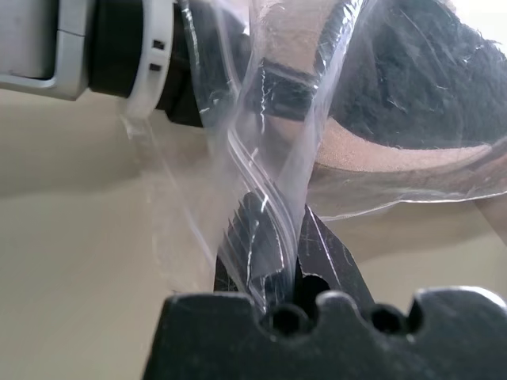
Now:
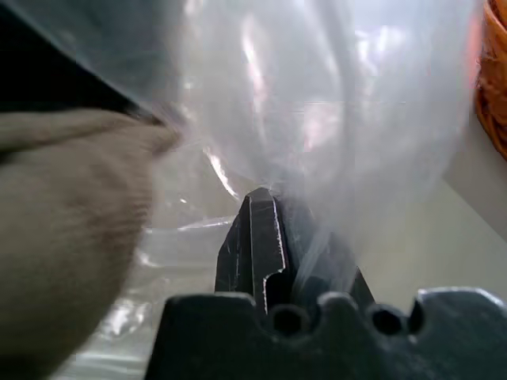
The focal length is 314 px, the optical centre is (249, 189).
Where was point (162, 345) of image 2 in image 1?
on the gripper
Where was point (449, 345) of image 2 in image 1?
on the gripper
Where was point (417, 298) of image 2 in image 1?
on the gripper
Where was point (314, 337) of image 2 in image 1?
on the gripper
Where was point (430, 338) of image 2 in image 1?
on the gripper
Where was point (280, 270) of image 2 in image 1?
on the gripper
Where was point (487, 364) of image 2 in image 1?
on the gripper
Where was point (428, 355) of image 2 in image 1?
on the gripper
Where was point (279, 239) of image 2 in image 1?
on the gripper
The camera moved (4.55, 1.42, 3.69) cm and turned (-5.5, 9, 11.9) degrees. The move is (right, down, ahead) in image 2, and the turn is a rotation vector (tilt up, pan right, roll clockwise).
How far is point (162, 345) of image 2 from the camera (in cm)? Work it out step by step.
Same point in image 1: it moves with the camera, so can't triangulate
Depth by eye ≈ 4.9 cm
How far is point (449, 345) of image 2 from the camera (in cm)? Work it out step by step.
Same point in image 1: it moves with the camera, so can't triangulate
Depth by eye ≈ 4.7 cm
